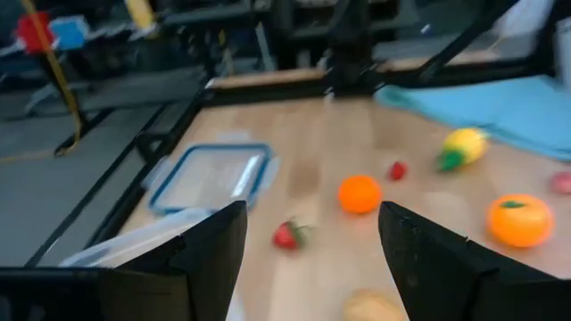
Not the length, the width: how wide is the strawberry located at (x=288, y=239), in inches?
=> Approximately 1.4 in.
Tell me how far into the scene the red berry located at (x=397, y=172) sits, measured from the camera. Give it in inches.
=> Approximately 16.3 in.
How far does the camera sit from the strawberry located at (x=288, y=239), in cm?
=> Approximately 34.3 cm.
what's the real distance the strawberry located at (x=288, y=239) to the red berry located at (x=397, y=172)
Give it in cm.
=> Approximately 18.8 cm.
